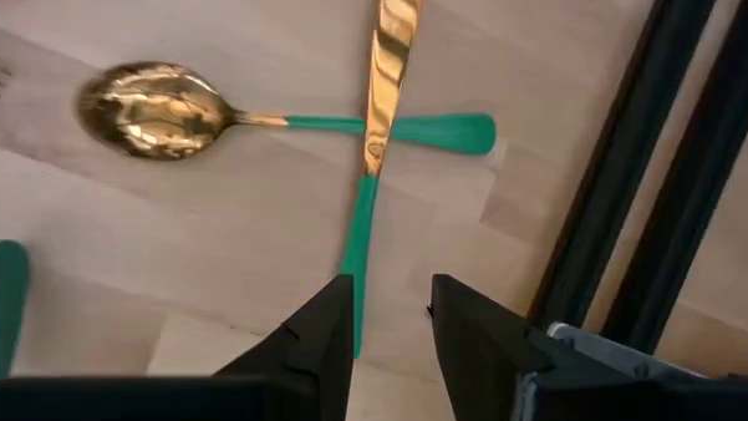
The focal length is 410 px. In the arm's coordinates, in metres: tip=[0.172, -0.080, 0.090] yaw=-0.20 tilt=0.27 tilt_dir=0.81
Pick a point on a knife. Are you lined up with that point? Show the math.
Knife: at (376, 125)
Where the gripper would land: (349, 229)
Offset right in the picture ≈ 0.013 m
Offset up in the picture ≈ 0.055 m
Picture right, in the arm's axes = (cos(yaw), sin(yaw)) = (cos(-0.20), sin(-0.20)) = (0.980, -0.199)
Picture up, in the arm's axes = (-sin(yaw), cos(yaw)) = (0.199, 0.980)
Move = offset right × picture right + offset up × picture up = 0.013 × (0.980, -0.199) + 0.055 × (0.199, 0.980) = (0.024, 0.051) m
Goal = tip + move = (0.172, -0.080) + (0.024, 0.051) = (0.196, -0.029) m
Distance to move = √(0.024² + 0.051²) = 0.056 m
Lined up (within 0.02 m)? 0.056 ≥ 0.02, so no
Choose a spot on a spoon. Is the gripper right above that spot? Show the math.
Spoon: at (161, 111)
Where the gripper would land: (349, 229)
Offset right in the picture ≈ -0.087 m
Offset up in the picture ≈ 0.058 m
Picture right, in the arm's axes = (cos(yaw), sin(yaw)) = (cos(-0.20), sin(-0.20)) = (0.980, -0.199)
Picture up, in the arm's axes = (-sin(yaw), cos(yaw)) = (0.199, 0.980)
Move = offset right × picture right + offset up × picture up = -0.087 × (0.980, -0.199) + 0.058 × (0.199, 0.980) = (-0.074, 0.074) m
Goal = tip + move = (0.172, -0.080) + (-0.074, 0.074) = (0.098, -0.006) m
Distance to move = √((-0.074)² + 0.074²) = 0.105 m
Lined up (within 0.02 m)? 0.105 ≥ 0.02, so no
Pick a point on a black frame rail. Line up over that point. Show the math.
Black frame rail: at (621, 167)
Where the gripper would land: (349, 229)
Offset right in the picture ≈ 0.156 m
Offset up in the picture ≈ 0.035 m
Picture right, in the arm's axes = (cos(yaw), sin(yaw)) = (cos(-0.20), sin(-0.20)) = (0.980, -0.199)
Picture up, in the arm's axes = (-sin(yaw), cos(yaw)) = (0.199, 0.980)
Move = offset right × picture right + offset up × picture up = 0.156 × (0.980, -0.199) + 0.035 × (0.199, 0.980) = (0.160, 0.003) m
Goal = tip + move = (0.172, -0.080) + (0.160, 0.003) = (0.332, -0.077) m
Distance to move = √(0.160² + 0.003²) = 0.160 m
Lined up already (within 0.02 m)? 0.160 ≥ 0.02, so no
